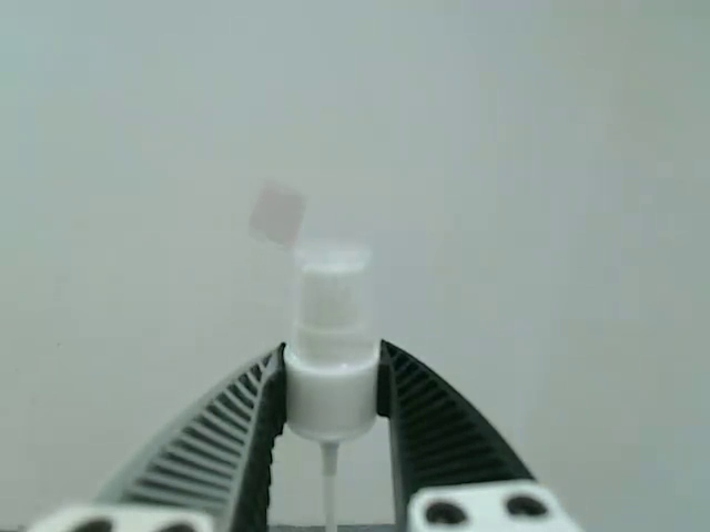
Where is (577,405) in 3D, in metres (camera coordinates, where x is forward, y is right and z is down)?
(0.494, 0.219, 0.132)

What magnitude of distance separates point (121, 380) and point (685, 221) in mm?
540

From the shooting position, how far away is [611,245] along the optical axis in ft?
1.524

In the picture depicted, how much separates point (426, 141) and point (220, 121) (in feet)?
0.582

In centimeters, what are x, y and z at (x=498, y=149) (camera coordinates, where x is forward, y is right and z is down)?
(44.1, 12.7, -10.8)

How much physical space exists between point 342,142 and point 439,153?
0.086 meters

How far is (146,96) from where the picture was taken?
0.416 m

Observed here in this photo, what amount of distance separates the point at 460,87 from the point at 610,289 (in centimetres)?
23.5

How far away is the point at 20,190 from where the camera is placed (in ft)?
1.393

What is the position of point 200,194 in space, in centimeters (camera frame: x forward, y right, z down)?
(43.4, -13.4, -6.6)

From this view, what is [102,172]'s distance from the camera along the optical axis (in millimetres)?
426

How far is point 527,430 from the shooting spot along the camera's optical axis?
19.49 inches

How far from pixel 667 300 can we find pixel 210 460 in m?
0.508

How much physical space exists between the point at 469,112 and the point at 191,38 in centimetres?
24.0

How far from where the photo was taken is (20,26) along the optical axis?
1.318ft

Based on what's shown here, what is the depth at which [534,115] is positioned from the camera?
1.434ft

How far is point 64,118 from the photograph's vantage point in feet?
1.365

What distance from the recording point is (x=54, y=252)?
1.431 feet
